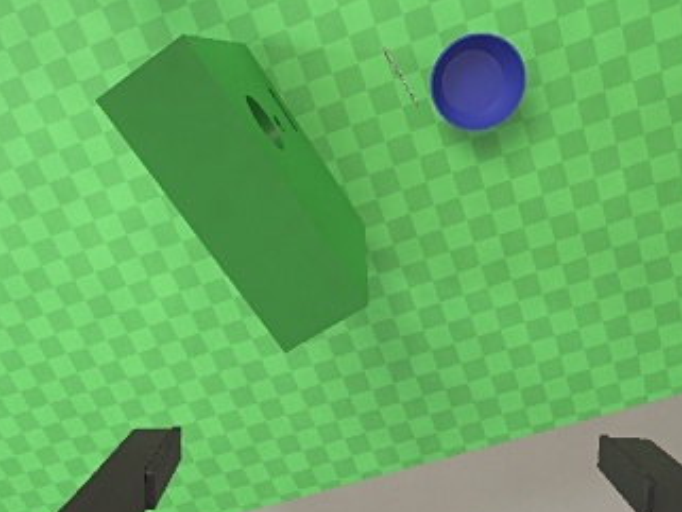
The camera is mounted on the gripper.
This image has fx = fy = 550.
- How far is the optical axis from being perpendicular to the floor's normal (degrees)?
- 70 degrees.
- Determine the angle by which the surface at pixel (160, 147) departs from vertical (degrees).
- 90 degrees.
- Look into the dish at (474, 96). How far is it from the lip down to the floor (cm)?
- 2 centimetres.
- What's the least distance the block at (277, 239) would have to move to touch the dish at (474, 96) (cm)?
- 11 centimetres.
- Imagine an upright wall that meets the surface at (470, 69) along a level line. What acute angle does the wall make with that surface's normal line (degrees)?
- 0 degrees.
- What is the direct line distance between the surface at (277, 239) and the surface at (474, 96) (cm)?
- 24 centimetres.
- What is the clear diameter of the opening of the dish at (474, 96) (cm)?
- 7 centimetres.
